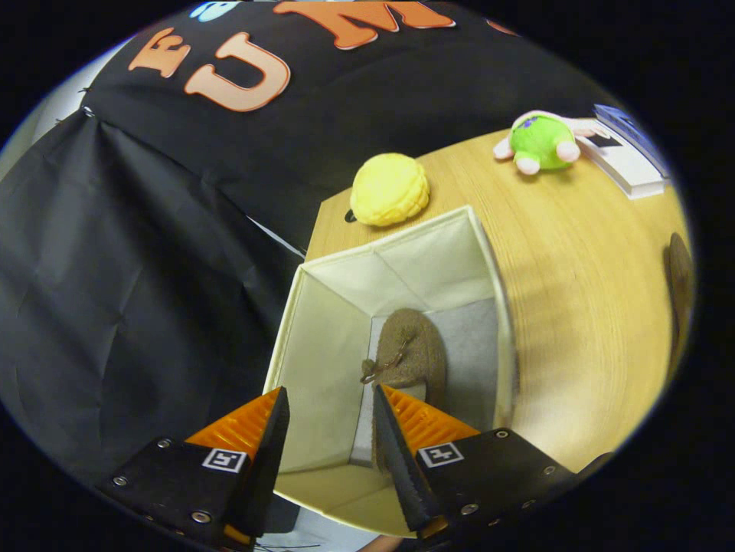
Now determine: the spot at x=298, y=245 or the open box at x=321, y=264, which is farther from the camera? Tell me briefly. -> The farther one is the spot at x=298, y=245.
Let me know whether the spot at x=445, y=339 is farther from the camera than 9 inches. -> Yes.
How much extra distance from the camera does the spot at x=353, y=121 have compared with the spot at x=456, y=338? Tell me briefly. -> 10.4 inches.
